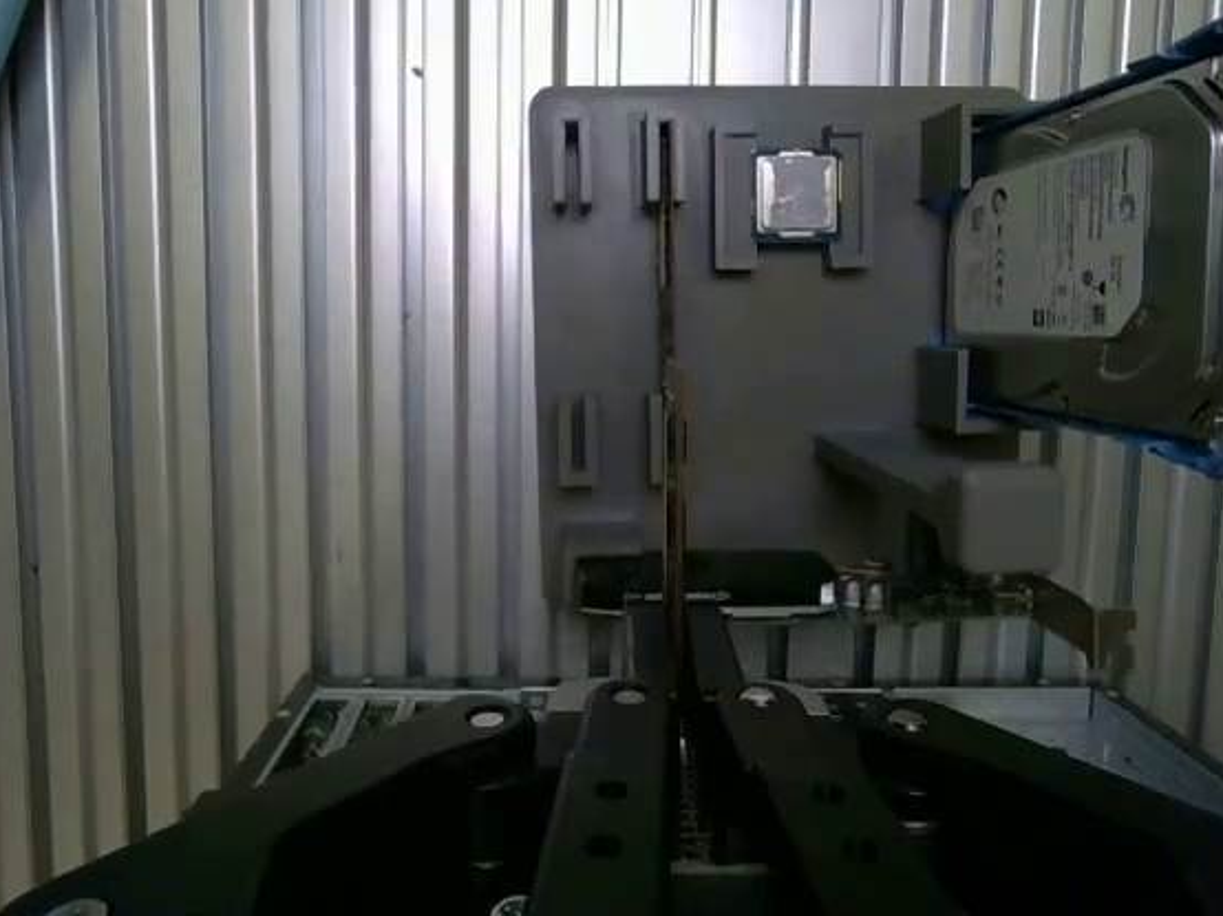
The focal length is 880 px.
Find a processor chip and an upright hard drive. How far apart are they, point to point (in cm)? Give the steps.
Processor chip: at (798, 193), depth ≈ 34.5 cm
Upright hard drive: at (1096, 263), depth ≈ 26.5 cm
Gap across the image ≈ 8.4 cm
Depth gap = 34.5 - 26.5 = 8.0 cm
Total distance = √(gap across the image² + depth gap²) = √(8.4² + 8.0²) = 11.6 cm
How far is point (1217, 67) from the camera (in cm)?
22.2
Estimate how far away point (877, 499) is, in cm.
37.0
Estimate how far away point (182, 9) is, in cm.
34.2
